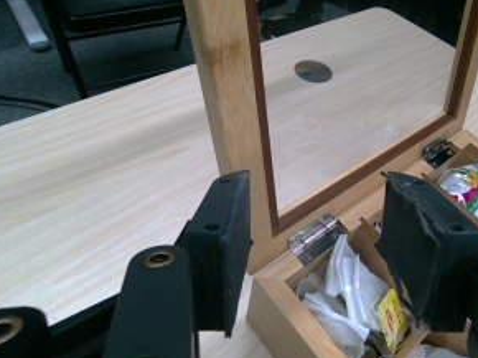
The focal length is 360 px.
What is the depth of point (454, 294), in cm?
7.7
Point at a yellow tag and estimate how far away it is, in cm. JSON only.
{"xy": [391, 317], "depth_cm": 20.7}
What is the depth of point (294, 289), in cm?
20.9
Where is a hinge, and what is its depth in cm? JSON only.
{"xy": [313, 240], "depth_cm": 21.7}
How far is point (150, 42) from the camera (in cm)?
148.3
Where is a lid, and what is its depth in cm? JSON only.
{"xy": [330, 98], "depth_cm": 19.5}
